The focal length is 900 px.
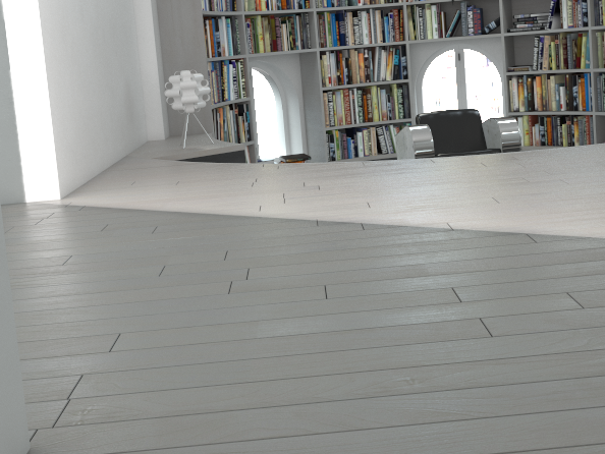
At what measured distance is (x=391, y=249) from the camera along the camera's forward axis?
2.76m

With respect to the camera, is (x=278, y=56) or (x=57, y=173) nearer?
(x=57, y=173)

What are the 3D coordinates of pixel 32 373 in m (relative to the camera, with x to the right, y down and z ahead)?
(-0.57, 0.31, 1.97)

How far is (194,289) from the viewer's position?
8.25ft

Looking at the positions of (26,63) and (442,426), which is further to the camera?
(26,63)

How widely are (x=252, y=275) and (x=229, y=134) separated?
528 centimetres

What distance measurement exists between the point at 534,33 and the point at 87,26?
4.76 m

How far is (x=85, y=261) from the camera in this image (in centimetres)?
298

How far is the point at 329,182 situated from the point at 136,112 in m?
2.78

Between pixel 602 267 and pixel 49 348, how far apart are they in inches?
55.0

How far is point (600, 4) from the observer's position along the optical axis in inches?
309

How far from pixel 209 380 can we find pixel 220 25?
6175 mm

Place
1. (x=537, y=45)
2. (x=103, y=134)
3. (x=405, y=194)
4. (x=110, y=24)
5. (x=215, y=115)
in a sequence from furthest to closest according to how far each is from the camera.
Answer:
(x=537, y=45)
(x=215, y=115)
(x=110, y=24)
(x=103, y=134)
(x=405, y=194)

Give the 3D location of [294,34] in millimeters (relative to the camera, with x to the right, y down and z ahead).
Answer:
(-74, -1831, 8460)

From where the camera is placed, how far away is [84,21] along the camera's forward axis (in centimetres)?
506

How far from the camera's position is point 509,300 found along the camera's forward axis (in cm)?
216

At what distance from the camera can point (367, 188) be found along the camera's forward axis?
3.90m

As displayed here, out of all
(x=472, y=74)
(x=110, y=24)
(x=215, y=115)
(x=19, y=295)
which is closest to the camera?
(x=19, y=295)

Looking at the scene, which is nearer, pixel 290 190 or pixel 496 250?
pixel 496 250

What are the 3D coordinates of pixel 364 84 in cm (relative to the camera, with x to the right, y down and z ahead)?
(61, -140, 878)

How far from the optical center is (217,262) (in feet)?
9.21

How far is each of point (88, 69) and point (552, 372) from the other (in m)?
3.95

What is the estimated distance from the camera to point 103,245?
126 inches
